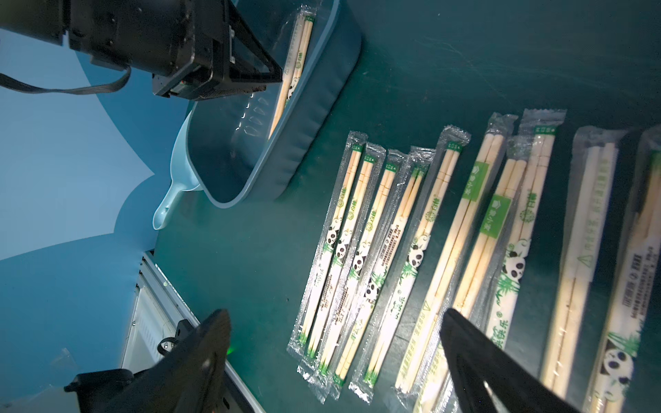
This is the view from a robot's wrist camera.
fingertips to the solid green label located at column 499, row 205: 5.8 in
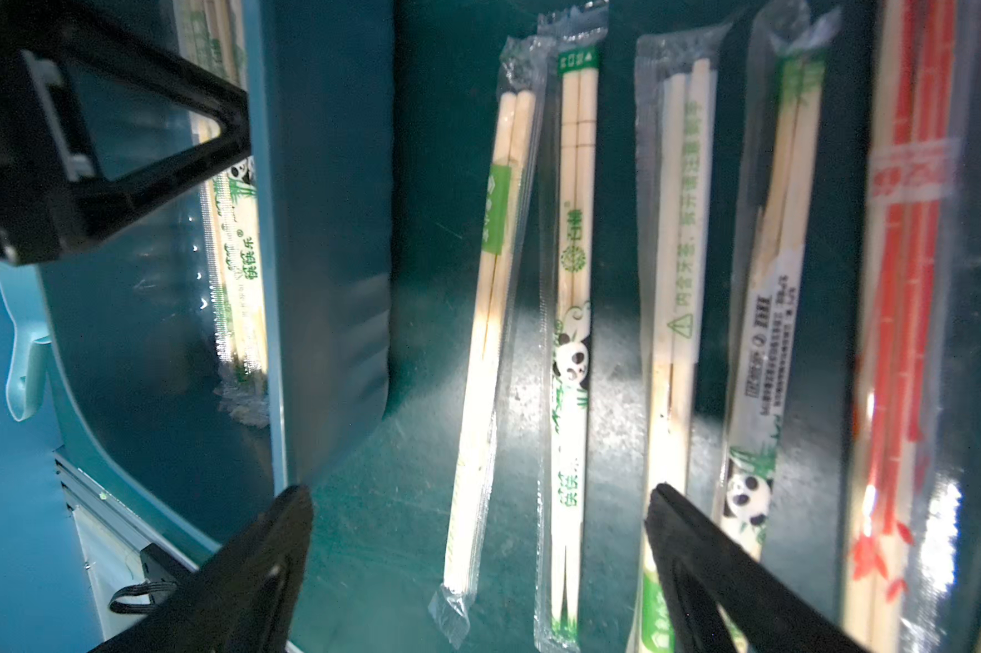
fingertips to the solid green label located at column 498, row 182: 3.8 in
